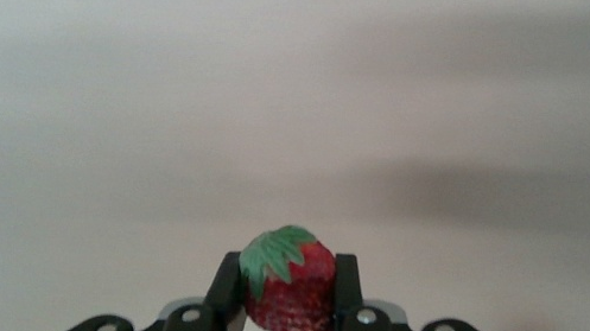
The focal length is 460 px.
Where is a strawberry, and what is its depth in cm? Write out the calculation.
Position in the image: (293, 298)
Edge pixels: (247, 289), (332, 289)
Span in pixels = 332 − 247 = 85 px
True span ≈ 2.6 cm
Depth = focal length × true span / span in pixels = 460 × 2.6 / 85 = 14.1 cm
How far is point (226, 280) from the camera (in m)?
0.138
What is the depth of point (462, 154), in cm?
24.4
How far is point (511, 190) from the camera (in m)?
0.244
